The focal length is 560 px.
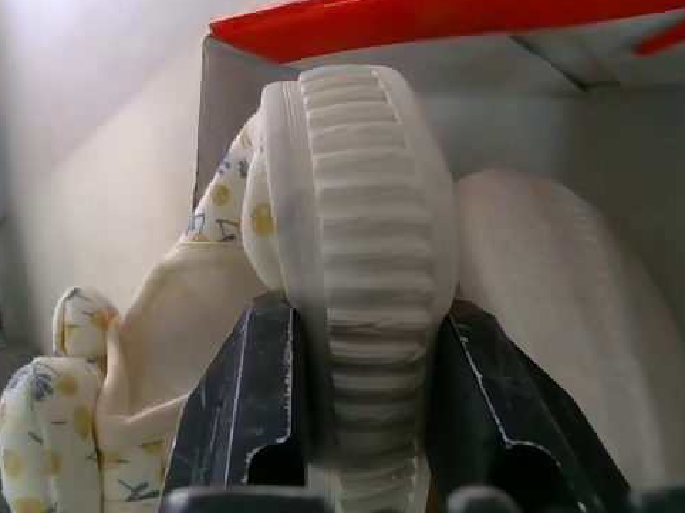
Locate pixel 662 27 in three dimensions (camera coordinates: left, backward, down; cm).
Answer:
(-6.0, -10.9, -4.3)

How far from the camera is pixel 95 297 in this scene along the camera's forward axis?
0.141 m

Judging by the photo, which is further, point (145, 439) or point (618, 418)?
point (145, 439)

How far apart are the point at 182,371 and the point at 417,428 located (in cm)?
6.2

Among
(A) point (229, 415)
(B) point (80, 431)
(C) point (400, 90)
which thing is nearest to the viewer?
(A) point (229, 415)

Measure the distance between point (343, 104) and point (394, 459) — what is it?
0.181 ft

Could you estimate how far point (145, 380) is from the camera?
0.124m

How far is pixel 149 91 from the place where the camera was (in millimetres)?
294

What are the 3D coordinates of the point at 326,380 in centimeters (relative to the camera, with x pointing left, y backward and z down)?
(0.2, -7.9, 1.7)

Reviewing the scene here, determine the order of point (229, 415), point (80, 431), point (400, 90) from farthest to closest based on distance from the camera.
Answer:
point (80, 431)
point (400, 90)
point (229, 415)

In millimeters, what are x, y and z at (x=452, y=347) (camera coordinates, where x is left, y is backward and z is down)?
(-15, -75, 12)

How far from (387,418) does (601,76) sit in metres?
0.104

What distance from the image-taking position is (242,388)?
0.065 m

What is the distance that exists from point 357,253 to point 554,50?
79 mm

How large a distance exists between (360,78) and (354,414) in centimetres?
5.4

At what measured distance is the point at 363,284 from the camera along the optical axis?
0.246 ft

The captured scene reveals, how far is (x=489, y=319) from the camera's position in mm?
78

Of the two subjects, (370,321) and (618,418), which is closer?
(370,321)

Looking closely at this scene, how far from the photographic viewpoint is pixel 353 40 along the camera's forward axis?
13.1 cm

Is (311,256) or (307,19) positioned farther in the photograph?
(307,19)

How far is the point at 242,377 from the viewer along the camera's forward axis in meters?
0.067

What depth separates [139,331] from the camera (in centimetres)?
12.5

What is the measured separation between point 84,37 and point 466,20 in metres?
0.298
